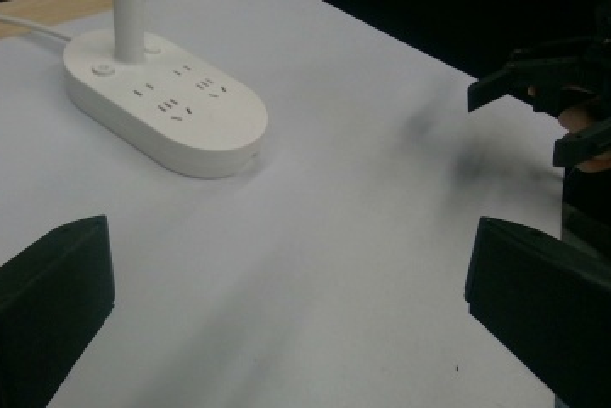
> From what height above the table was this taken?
approx. 0.207 m
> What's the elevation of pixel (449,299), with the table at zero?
approx. 0.000 m
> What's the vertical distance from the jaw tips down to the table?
approx. 0.119 m
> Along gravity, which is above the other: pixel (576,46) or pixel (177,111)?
pixel (576,46)
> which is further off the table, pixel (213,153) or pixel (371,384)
pixel (213,153)
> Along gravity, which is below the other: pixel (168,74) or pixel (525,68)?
pixel (168,74)
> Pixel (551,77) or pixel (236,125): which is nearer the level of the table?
pixel (236,125)
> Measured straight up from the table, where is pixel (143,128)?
approx. 0.026 m
